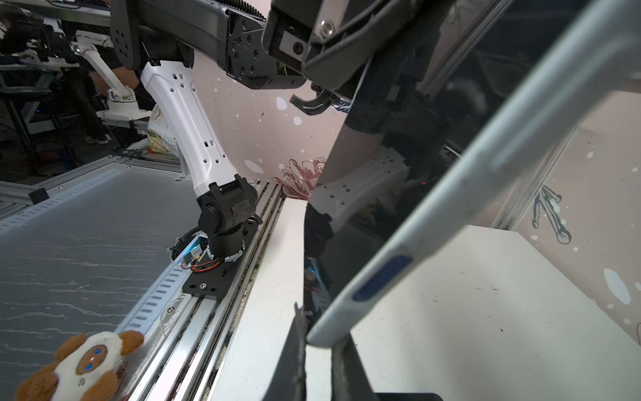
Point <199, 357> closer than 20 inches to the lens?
Yes
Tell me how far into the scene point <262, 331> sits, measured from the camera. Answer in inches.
13.4 inches
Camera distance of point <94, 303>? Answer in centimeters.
34.2 centimeters
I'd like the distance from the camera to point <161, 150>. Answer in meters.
0.793 meters
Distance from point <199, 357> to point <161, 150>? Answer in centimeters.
72.4 centimeters
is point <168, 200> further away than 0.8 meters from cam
No
